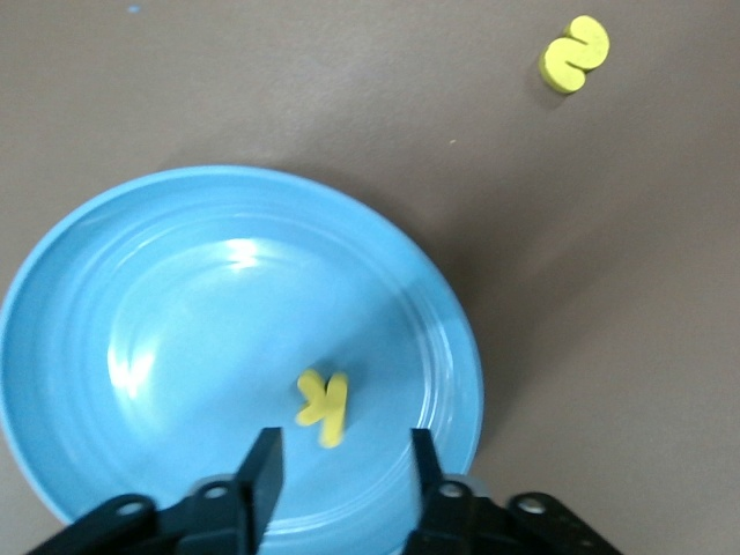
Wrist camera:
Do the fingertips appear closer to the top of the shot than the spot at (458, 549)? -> yes
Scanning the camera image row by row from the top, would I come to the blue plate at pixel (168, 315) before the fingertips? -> yes
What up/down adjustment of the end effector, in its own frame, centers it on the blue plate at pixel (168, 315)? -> up by 5 centimeters
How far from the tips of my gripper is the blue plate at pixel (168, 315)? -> 10 centimeters
